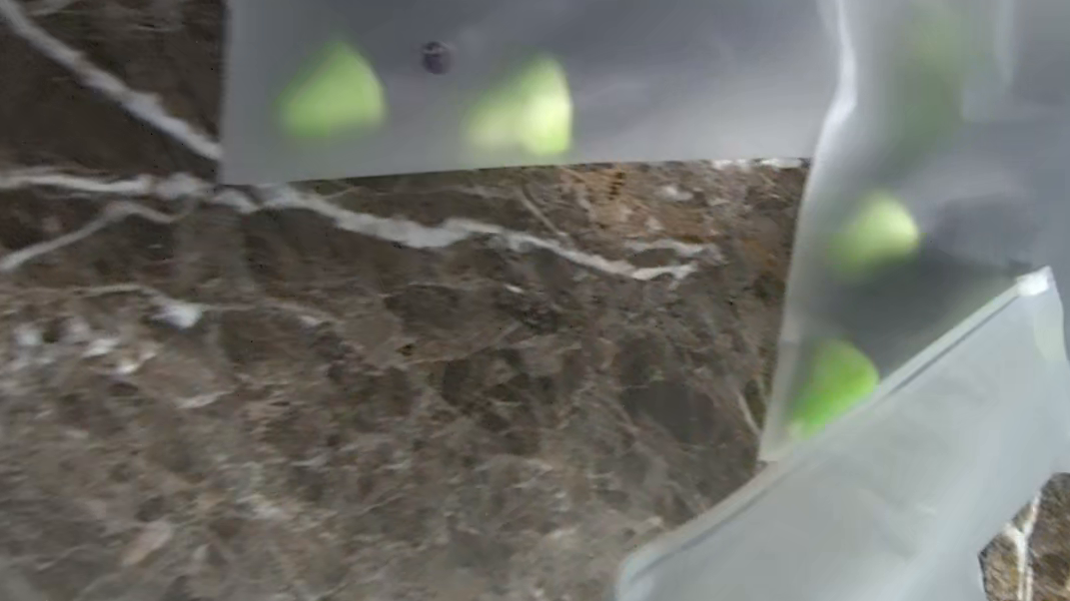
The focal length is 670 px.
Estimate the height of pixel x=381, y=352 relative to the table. about 0 millimeters
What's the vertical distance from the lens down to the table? about 213 millimeters
